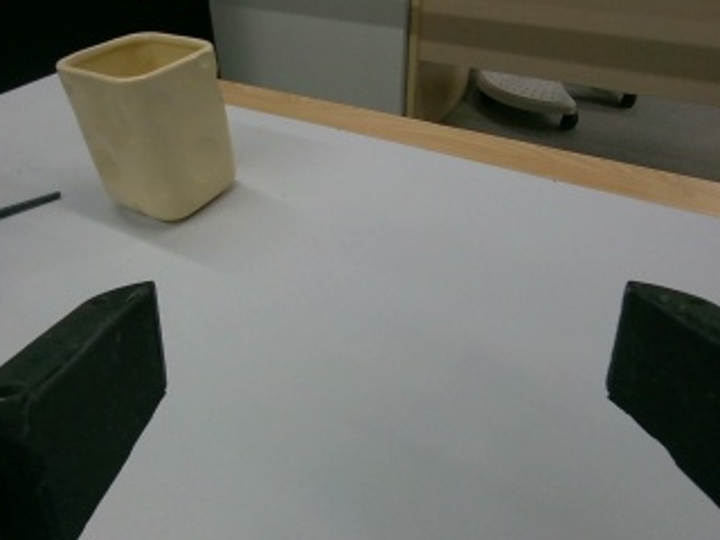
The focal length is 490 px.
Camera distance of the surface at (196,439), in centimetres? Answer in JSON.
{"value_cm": 22.5}

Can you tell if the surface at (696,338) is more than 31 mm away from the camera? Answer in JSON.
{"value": true}

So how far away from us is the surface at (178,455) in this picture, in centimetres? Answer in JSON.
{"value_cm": 21.8}

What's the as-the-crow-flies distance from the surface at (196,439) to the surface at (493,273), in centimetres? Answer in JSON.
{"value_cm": 19.7}

